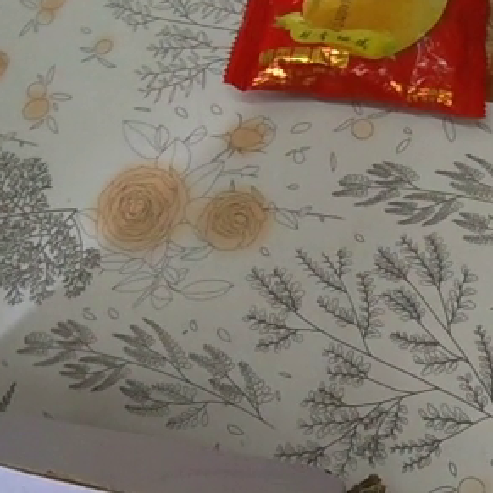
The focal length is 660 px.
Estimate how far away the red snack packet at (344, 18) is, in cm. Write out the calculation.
True size ≈ 10.2 cm
Opposite edges: (245, 11), (485, 28)
Size in the image = √((485 - 245)² + (28 - 11)²) = 241 px
Distance from the camera = focal length × true size / size in the image = 660 × 10.2 / 241 = 27.9 cm
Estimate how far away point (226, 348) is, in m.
0.254
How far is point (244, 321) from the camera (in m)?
0.256
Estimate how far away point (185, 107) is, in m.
0.289
